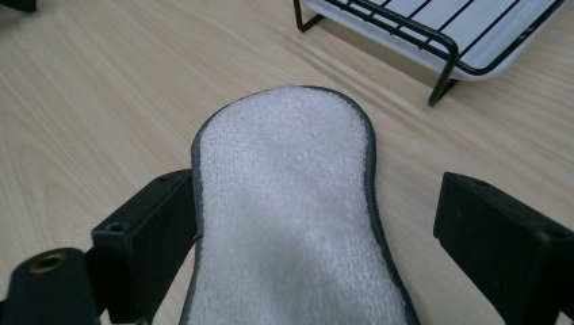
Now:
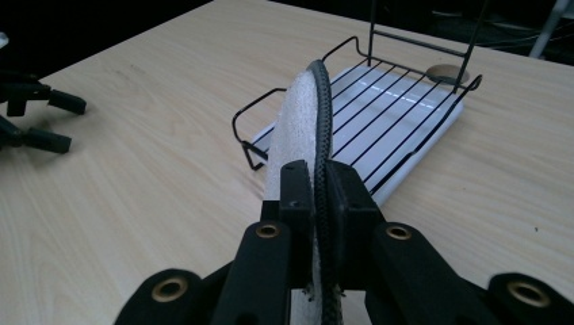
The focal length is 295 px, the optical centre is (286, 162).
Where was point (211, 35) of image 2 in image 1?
out of view
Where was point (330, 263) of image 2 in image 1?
on the gripper
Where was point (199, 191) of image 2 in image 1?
[226, 58]
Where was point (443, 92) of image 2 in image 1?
out of view
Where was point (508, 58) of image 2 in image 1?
out of view
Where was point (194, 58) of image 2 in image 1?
out of view
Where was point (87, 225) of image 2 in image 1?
[75, 101]
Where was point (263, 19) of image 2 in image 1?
out of view
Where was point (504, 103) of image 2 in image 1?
out of view
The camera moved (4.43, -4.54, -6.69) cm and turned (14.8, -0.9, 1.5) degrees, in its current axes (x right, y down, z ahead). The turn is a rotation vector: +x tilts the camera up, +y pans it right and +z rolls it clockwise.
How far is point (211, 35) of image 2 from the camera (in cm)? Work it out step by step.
In image 1: out of view, so can't triangulate
Depth: about 52.9 cm
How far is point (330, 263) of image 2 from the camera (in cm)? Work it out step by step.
In image 1: it moves with the camera, so can't triangulate
Depth: about 8.3 cm
